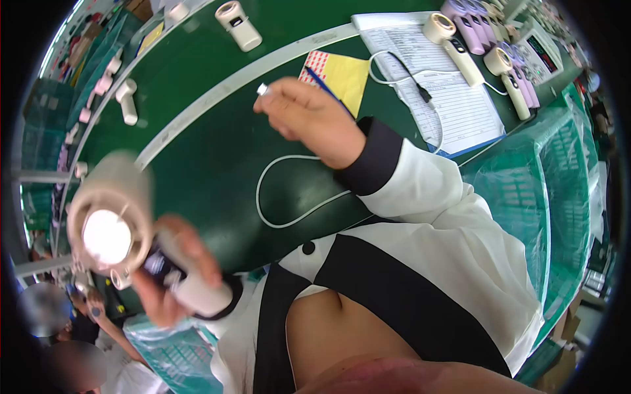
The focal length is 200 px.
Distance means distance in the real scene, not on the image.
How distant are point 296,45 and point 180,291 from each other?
405 millimetres

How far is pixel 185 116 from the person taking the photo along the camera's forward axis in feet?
1.031

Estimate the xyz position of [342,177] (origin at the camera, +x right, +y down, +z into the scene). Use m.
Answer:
(0.033, -0.026, 0.236)

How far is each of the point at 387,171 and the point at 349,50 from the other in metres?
0.249

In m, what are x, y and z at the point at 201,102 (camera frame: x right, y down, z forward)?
(-0.217, -0.188, 0.312)

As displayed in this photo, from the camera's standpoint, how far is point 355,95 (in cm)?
28.4

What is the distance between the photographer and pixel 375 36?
0.272 m

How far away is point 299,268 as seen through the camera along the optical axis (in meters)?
0.247

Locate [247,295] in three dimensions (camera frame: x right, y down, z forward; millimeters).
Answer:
(-94, 135, 250)

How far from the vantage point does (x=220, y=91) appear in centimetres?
30.6

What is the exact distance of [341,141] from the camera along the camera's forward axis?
0.170 meters

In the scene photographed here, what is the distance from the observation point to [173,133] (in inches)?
12.61

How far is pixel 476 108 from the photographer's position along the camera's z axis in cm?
25.9

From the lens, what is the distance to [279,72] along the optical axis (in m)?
0.297

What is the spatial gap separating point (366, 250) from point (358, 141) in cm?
11.3
